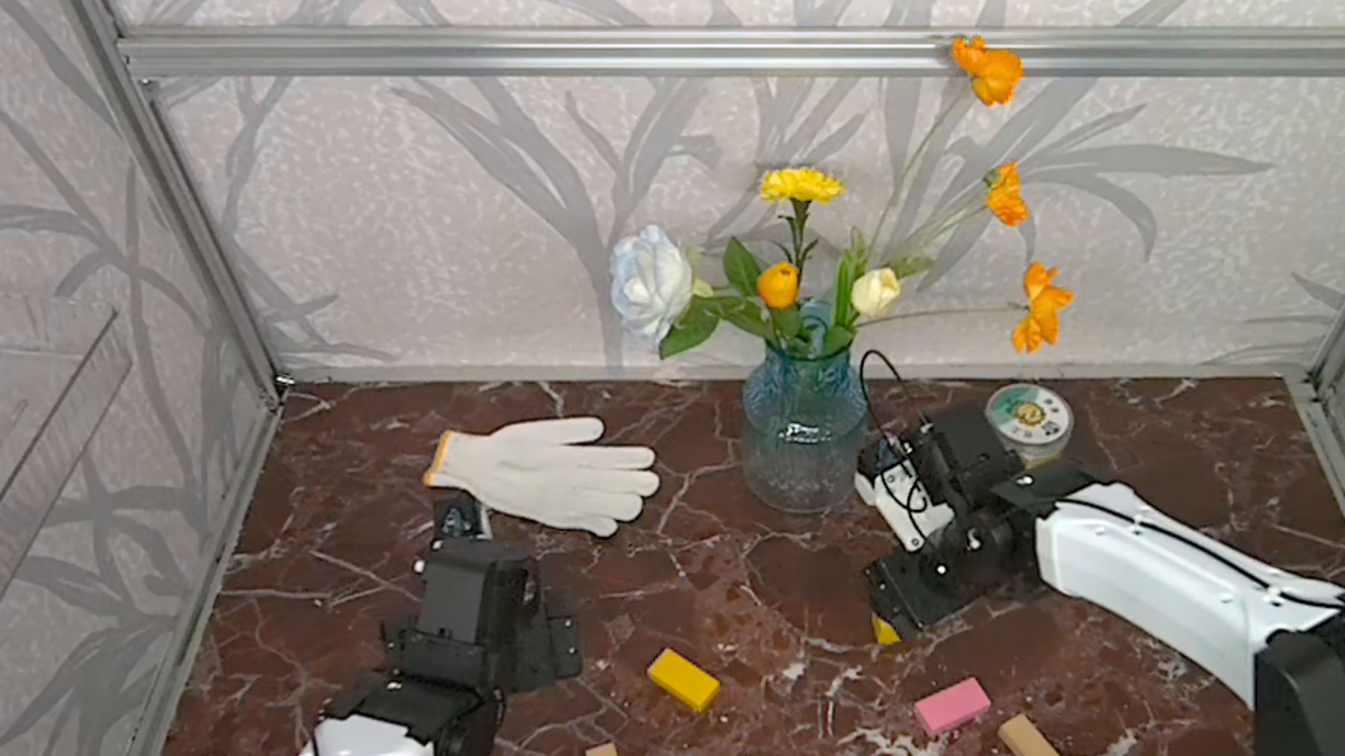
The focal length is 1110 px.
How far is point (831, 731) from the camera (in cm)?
96.5
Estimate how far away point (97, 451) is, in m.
0.973
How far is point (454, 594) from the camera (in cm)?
69.6
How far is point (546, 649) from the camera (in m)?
0.821
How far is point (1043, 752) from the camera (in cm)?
94.5
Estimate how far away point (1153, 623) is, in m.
0.624
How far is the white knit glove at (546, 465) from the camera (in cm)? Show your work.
True size ~ 23.7 cm
Edges: (439, 436), (654, 494)
Size in pixels = sqrt((654 - 439)**2 + (494 - 436)**2) = 223 px
Depth = focal length * true size / size in pixels = 1110 * 23.7 / 223 = 118.0 cm
